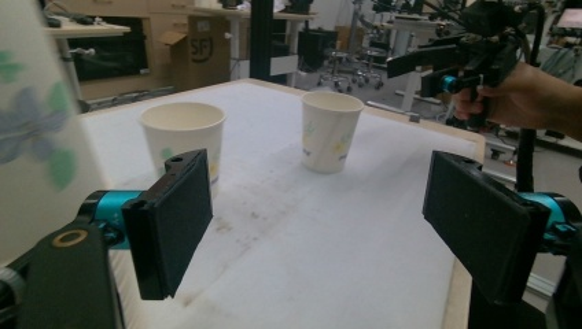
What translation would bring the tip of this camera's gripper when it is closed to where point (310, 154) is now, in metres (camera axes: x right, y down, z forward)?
(0.013, -0.017, 0.232)

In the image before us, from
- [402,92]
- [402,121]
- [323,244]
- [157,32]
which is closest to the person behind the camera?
[323,244]

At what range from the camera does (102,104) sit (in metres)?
2.20

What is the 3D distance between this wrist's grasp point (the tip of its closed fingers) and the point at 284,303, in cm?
11.8

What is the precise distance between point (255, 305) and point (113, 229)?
0.14 metres

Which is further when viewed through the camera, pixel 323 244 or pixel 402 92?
pixel 402 92

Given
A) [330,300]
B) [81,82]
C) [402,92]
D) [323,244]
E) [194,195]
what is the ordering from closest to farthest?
[194,195], [330,300], [323,244], [81,82], [402,92]

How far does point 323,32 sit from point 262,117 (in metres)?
3.67

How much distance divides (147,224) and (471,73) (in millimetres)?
331

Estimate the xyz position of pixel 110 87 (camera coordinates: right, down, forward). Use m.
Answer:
(-1.429, -0.604, 2.349)

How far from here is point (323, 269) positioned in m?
0.22

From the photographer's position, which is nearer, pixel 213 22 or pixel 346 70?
pixel 213 22

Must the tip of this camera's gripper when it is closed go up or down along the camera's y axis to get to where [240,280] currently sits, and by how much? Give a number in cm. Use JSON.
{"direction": "down", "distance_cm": 7.5}

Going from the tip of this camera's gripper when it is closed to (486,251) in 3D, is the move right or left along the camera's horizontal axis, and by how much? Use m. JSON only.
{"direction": "right", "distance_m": 0.037}

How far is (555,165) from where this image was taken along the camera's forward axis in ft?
6.54

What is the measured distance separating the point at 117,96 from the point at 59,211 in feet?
8.83

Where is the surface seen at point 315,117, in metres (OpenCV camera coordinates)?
(0.027, -0.049, 0.319)

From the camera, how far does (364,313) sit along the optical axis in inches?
7.54

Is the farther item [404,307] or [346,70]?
[346,70]

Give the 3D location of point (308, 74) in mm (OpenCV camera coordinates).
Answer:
(224, -1094, 3687)

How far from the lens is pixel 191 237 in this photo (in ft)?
0.27

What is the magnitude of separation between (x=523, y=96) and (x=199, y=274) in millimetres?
383

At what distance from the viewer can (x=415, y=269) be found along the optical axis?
0.23 meters

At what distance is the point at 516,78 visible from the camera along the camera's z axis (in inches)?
12.53

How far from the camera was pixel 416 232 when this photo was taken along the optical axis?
270 mm

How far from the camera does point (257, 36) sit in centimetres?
138.9
